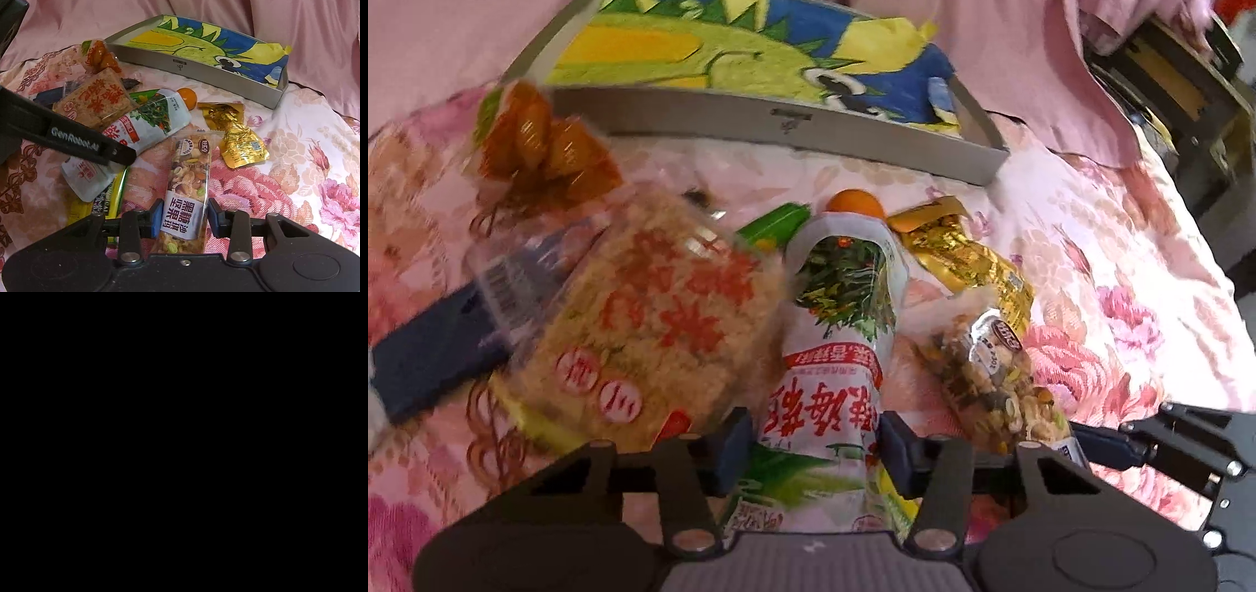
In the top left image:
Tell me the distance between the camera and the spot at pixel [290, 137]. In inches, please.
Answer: around 9.1 inches
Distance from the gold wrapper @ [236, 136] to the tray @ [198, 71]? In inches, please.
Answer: around 5.0 inches
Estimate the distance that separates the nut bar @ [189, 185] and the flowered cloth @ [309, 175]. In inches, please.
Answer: around 6.7 inches
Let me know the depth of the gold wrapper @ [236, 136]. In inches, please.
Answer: around 8.8 inches
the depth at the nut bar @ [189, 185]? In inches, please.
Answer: around 5.2 inches
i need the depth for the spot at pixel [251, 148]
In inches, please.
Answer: around 8.5 inches
